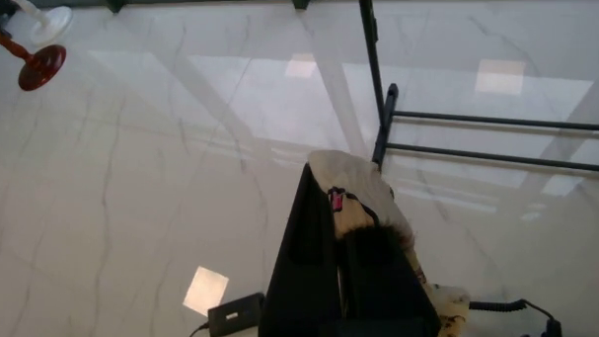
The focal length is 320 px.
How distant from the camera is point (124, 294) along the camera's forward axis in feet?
3.98

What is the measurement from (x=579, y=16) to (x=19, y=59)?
315.8 cm

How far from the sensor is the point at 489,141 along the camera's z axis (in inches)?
43.23

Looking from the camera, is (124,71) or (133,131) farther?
(124,71)

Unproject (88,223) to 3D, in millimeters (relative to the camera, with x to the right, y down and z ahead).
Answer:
(-937, 246, 1418)

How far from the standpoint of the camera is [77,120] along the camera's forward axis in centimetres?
175.9

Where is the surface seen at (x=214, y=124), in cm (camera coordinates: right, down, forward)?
(-38.6, -20.0, 147.0)

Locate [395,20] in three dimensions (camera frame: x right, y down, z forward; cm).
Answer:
(42.3, -65.5, 143.0)

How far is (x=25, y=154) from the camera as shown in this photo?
1.76 meters

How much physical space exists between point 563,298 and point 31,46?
10.541 ft

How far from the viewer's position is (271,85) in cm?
147.6

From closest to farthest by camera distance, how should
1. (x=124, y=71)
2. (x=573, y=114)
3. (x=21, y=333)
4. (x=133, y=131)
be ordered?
(x=573, y=114) < (x=21, y=333) < (x=133, y=131) < (x=124, y=71)

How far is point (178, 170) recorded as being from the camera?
4.627 feet

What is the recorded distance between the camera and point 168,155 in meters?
1.46

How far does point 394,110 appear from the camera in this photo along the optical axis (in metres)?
1.25

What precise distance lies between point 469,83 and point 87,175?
5.699ft

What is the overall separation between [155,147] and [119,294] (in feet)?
2.12

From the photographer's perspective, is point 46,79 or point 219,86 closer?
point 219,86

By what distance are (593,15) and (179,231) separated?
1742 millimetres

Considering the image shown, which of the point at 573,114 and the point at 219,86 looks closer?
the point at 573,114

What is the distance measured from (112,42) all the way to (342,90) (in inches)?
60.32

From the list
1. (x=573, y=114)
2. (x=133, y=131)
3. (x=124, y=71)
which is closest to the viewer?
(x=573, y=114)

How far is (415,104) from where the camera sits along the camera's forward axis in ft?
4.06
